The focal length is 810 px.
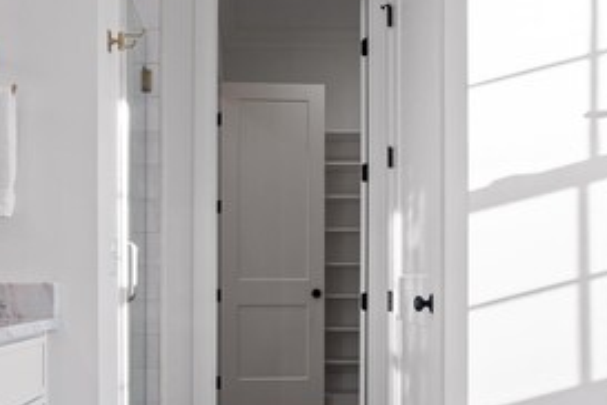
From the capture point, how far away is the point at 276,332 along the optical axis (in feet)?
18.7

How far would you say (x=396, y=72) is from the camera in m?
3.66

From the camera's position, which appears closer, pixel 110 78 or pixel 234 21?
pixel 110 78

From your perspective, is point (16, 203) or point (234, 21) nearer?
point (16, 203)

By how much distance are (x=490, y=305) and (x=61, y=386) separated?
121 centimetres

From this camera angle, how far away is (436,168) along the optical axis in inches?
109

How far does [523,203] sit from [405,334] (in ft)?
3.90

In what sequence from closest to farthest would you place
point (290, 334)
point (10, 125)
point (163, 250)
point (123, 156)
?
point (10, 125) < point (123, 156) < point (163, 250) < point (290, 334)

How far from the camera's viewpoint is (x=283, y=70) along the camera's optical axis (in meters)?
6.41

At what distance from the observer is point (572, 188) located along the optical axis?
2.31m

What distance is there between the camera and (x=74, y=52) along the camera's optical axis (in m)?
2.25

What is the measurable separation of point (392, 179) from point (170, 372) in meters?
1.34

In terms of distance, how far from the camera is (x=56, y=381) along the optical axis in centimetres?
216

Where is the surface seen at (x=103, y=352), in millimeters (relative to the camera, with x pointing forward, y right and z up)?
(2228, -562, -421)

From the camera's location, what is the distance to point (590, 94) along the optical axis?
92.5 inches

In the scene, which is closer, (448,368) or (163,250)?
(448,368)

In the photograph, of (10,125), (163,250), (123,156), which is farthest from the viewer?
(163,250)

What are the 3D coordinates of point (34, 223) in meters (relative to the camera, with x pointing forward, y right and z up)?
(2.19, -0.73, -0.06)

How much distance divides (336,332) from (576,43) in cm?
397

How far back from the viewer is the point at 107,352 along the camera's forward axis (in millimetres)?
2284

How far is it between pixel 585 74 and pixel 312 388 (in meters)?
3.78

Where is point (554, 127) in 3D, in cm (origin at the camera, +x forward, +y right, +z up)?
(233, 70, 20)

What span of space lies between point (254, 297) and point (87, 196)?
3547mm
